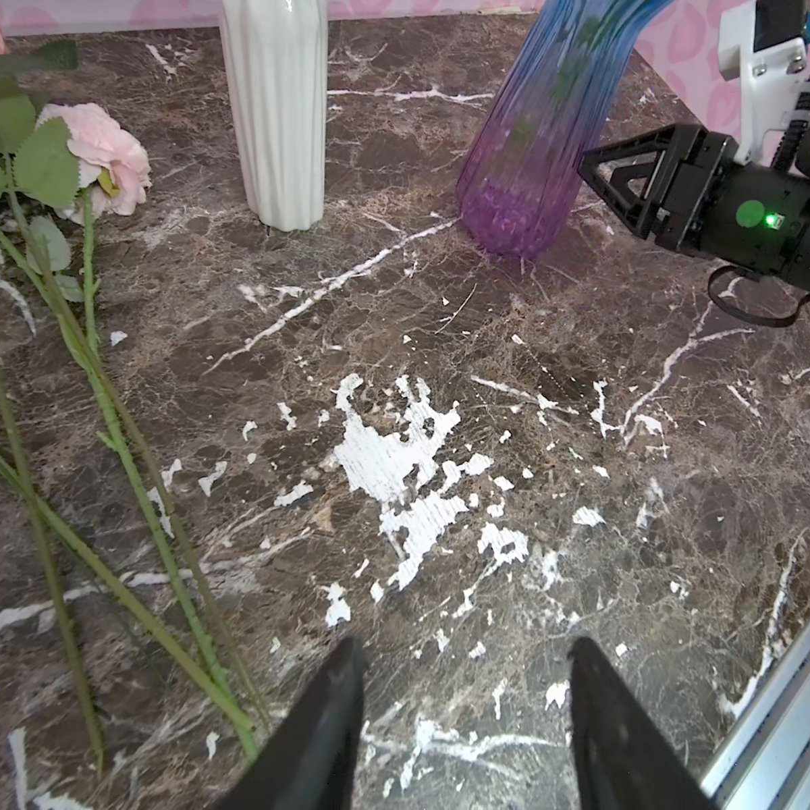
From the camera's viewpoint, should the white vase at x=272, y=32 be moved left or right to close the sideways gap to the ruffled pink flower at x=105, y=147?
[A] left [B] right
[A]
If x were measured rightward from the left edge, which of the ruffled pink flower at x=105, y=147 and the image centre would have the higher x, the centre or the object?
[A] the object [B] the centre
[B]
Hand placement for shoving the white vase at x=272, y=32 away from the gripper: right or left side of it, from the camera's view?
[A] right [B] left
[A]
